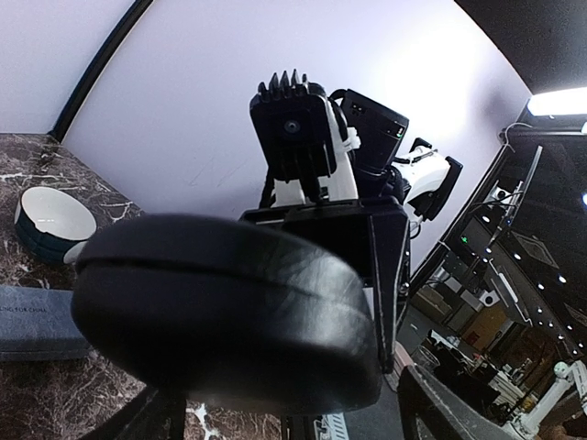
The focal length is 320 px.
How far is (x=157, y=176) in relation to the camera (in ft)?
2.37

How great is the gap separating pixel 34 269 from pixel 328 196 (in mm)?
349

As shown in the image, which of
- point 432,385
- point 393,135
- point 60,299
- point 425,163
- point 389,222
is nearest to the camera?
point 432,385

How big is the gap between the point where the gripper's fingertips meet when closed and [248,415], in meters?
0.31

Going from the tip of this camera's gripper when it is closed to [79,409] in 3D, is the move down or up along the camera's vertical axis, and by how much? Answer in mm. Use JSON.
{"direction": "down", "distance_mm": 111}

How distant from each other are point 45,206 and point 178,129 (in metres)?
0.43

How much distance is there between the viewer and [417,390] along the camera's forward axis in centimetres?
7.4

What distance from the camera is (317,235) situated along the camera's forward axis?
180mm

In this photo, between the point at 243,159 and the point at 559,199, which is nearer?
the point at 243,159

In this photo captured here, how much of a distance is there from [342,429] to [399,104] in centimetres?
69.7

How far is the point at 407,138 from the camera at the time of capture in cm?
71.3

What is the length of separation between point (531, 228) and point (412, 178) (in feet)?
15.29

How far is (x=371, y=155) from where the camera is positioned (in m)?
0.24

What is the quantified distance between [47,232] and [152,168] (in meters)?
0.47

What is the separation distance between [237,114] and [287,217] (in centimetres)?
58.2

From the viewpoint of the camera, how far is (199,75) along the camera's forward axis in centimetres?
68.1

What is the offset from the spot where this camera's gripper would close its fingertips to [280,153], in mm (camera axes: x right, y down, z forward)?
(-5, -88, 63)

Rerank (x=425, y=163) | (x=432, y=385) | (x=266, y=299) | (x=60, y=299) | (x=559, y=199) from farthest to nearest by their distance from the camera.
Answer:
(x=559, y=199)
(x=425, y=163)
(x=60, y=299)
(x=432, y=385)
(x=266, y=299)

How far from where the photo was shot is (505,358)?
3846 mm

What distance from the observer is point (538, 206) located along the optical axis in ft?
10.30

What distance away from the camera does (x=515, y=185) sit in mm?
676

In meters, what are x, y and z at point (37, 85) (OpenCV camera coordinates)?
(-0.550, -0.300, 0.500)

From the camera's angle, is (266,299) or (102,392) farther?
(102,392)

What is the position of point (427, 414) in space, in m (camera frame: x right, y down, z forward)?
(0.037, 0.050, 0.065)

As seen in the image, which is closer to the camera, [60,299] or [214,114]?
[60,299]

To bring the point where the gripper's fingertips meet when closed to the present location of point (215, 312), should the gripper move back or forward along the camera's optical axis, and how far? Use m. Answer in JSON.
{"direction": "back", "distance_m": 0.050}

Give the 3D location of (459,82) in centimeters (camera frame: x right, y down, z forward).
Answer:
(45.1, -35.9, 67.9)
